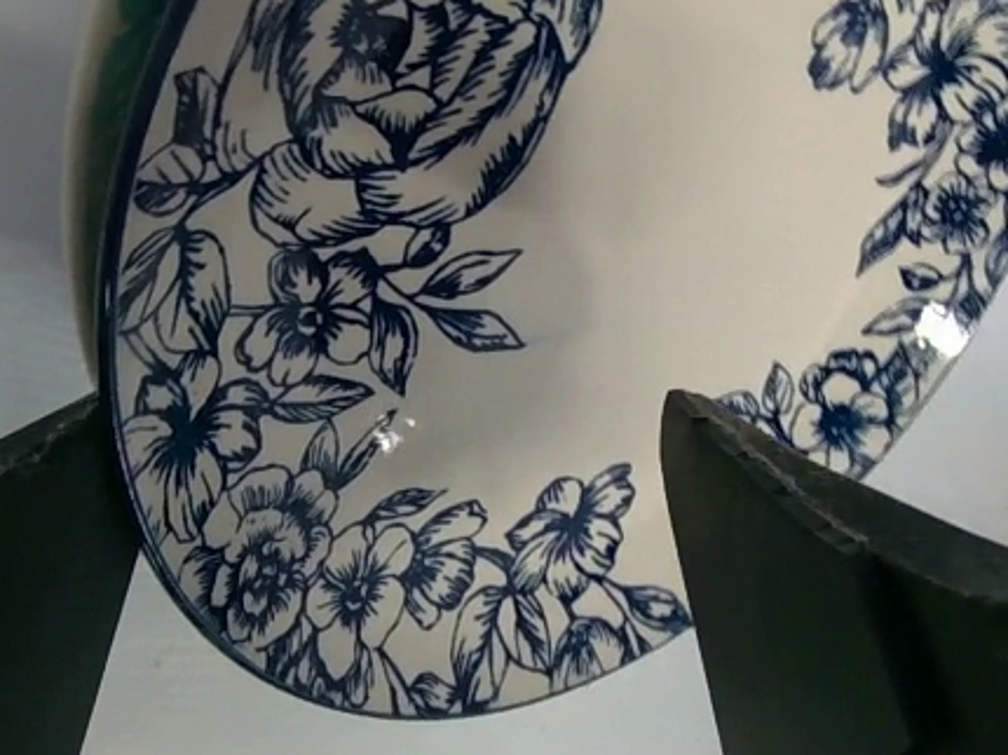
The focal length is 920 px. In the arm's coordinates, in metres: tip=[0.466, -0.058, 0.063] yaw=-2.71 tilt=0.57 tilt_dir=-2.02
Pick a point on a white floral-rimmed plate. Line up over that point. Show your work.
White floral-rimmed plate: pixel (678, 130)
Where the gripper would land: (370, 358)
Error right in the picture: about 0.067 m
Error up in the picture: about 0.029 m
Picture right, in the arm's axes = (cos(yaw), sin(yaw)) = (cos(-2.71), sin(-2.71)) = (-0.908, -0.418)
Picture up, in the arm's axes = (-sin(yaw), cos(yaw)) = (0.418, -0.908)
Move = error right * picture right + error up * picture up = 0.067 * (-0.908, -0.418) + 0.029 * (0.418, -0.908) = (-0.049, -0.054) m
New position = tip + move = (0.466, -0.058) + (-0.049, -0.054) = (0.417, -0.112) m
Distance to move = sqrt((-0.049)^2 + (-0.054)^2) = 0.073 m
Lined up to begin with (within 0.02 m)? 0.073 >= 0.02, so no
